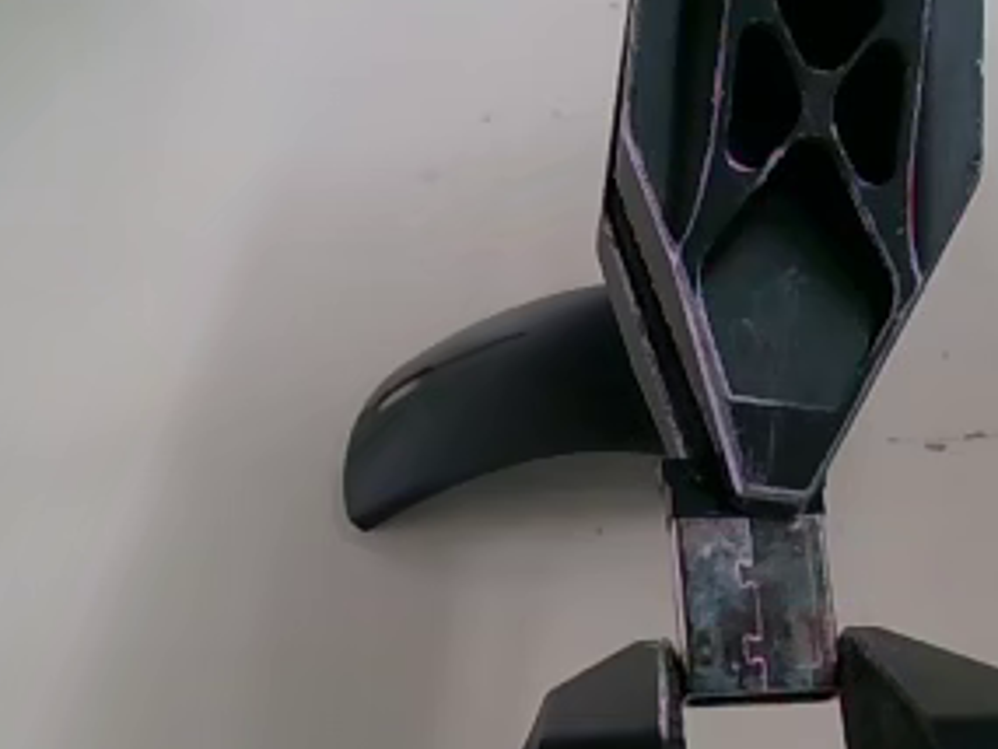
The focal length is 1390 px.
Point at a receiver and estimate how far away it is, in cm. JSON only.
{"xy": [751, 607], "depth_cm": 9.9}
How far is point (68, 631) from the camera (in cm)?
30.6
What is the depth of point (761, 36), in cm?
10.3
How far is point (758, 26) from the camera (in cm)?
10.2
